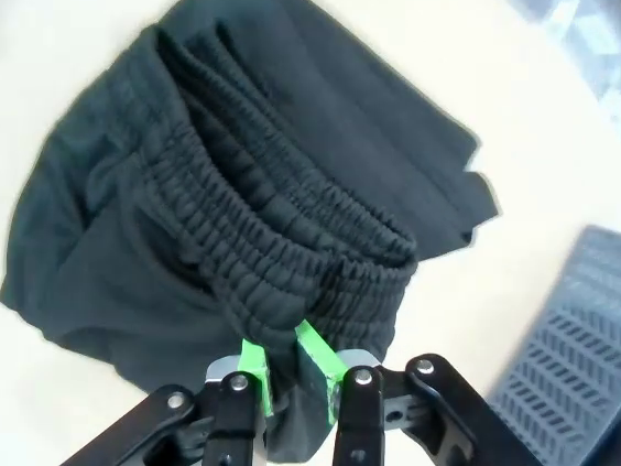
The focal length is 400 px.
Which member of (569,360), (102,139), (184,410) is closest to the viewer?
(184,410)

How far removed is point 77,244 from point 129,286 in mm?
35

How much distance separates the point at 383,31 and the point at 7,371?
13.44 inches

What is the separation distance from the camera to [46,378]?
0.22 m

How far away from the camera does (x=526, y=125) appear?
0.27m

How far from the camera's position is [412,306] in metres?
0.28

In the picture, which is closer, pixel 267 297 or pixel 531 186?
pixel 267 297

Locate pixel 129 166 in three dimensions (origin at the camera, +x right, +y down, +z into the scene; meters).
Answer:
(-0.076, -0.028, 0.156)

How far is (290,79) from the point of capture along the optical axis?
0.20 meters

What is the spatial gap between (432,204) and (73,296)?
0.22 metres

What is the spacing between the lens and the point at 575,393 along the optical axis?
10.07 inches

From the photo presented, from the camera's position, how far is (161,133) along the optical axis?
0.15m

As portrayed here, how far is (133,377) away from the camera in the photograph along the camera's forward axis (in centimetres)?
20.8

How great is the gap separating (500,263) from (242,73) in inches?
9.37

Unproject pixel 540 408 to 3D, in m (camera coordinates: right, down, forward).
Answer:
(0.197, 0.149, 0.281)

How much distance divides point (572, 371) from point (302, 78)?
0.995 feet

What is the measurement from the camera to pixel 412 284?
276mm

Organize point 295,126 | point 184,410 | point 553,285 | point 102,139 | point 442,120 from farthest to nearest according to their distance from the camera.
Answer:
1. point 553,285
2. point 442,120
3. point 295,126
4. point 102,139
5. point 184,410

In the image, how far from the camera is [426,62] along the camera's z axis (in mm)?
233

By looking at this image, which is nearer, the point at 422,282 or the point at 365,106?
the point at 365,106

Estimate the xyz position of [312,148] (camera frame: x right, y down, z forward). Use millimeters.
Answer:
(1, -45, 212)

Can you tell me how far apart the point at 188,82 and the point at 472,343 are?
0.29 metres
